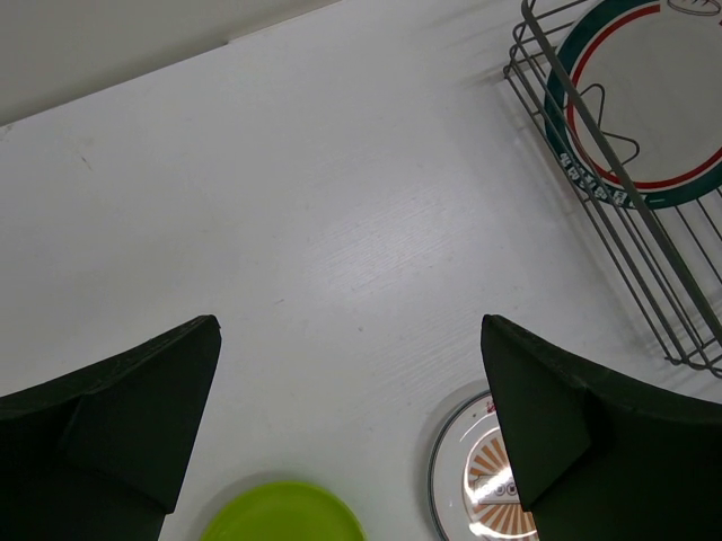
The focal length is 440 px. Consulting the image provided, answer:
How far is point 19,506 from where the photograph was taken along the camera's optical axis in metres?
0.067

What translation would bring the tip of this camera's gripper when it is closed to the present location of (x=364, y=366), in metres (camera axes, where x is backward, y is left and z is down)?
(-0.272, -0.006, 0.070)

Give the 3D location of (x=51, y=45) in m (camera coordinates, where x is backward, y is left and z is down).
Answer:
(-0.375, 0.269, -0.199)

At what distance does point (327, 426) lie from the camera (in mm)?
406

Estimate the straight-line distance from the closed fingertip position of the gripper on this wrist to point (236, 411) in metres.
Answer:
0.292

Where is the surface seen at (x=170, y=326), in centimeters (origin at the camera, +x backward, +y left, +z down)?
(-40.4, 17.8, 4.5)

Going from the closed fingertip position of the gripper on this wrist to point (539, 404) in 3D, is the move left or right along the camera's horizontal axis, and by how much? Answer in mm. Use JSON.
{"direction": "right", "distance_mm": 46}

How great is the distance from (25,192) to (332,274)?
0.973ft

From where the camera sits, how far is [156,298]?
406 millimetres

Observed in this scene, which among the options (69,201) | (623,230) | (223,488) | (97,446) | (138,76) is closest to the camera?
(97,446)

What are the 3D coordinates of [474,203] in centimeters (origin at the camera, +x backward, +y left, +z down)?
(-46.8, -11.7, -7.8)

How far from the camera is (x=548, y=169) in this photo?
19.21 inches

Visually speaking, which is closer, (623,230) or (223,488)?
(223,488)

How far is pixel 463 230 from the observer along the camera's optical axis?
0.461m

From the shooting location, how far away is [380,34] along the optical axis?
49.1 cm

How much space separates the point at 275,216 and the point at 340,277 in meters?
0.088

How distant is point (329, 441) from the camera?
1.326ft

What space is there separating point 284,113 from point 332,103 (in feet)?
0.169

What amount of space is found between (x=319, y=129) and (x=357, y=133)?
3.9 cm

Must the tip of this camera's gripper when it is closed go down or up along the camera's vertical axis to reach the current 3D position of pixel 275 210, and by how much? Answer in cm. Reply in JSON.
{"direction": "up", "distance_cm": 8.2}

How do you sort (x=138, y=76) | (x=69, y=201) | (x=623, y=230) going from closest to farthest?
(x=69, y=201) < (x=138, y=76) < (x=623, y=230)

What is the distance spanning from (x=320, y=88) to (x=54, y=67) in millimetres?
245

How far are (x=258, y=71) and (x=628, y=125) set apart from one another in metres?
0.375

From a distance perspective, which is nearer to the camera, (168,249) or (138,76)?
(168,249)

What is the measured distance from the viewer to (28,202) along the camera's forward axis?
40.7 cm

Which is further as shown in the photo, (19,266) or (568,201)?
(568,201)

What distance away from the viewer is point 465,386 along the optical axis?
0.431 meters
